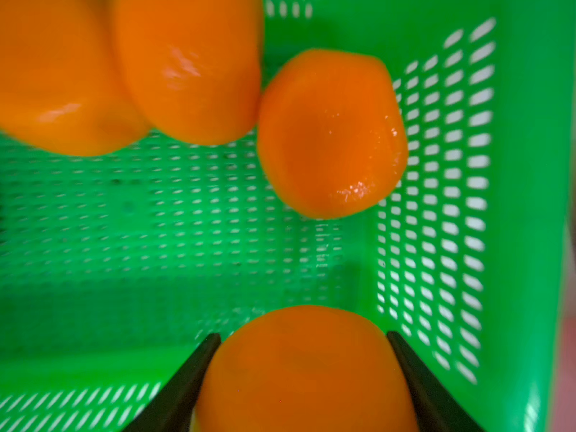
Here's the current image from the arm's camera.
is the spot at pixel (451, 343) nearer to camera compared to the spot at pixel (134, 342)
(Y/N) Y
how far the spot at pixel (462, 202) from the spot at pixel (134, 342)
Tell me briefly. Best guess: 8.3 inches.
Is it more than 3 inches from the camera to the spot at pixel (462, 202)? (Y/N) Y
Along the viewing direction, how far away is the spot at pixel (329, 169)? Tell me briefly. I'd say 3.9 inches.
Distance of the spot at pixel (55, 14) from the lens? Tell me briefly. I'd say 3.7 inches.
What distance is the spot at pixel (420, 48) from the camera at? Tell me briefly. About 4.4 inches.
